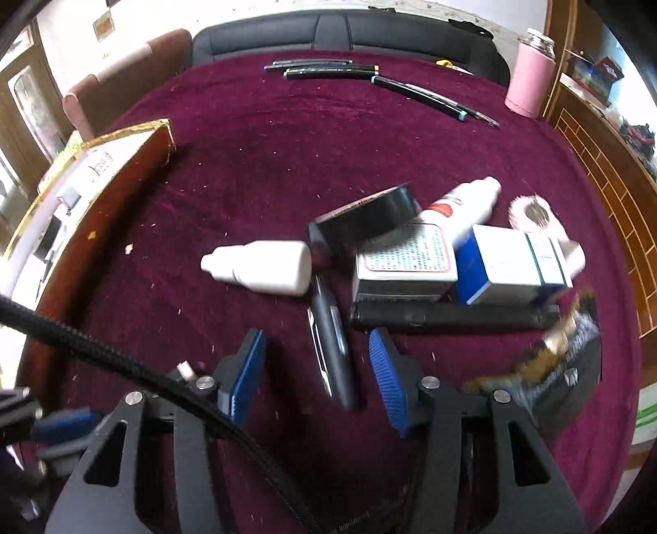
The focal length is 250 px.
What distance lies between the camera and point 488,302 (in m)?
0.113

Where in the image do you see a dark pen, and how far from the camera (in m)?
(332,353), 0.112 m

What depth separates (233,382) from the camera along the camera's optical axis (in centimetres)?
7.6

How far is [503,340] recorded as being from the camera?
0.374ft

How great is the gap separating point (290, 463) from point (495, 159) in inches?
11.84

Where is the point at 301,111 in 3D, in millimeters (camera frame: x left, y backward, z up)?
(17, -245, 179)

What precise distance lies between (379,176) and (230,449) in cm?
20.3

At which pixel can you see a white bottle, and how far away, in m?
(263,266), 0.122 m

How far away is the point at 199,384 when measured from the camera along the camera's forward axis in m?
0.074

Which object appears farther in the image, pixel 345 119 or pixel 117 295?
pixel 345 119

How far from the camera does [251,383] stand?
3.47 inches

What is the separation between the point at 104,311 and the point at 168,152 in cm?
17.7

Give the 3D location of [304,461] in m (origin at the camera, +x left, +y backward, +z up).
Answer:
(0.005, -0.094, -0.090)

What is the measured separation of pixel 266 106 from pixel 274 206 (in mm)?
183

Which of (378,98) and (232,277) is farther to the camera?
(378,98)

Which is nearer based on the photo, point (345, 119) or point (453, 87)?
point (345, 119)

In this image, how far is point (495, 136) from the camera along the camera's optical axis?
8.59 inches

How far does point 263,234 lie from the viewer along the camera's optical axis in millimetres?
160

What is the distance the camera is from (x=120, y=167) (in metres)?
0.164
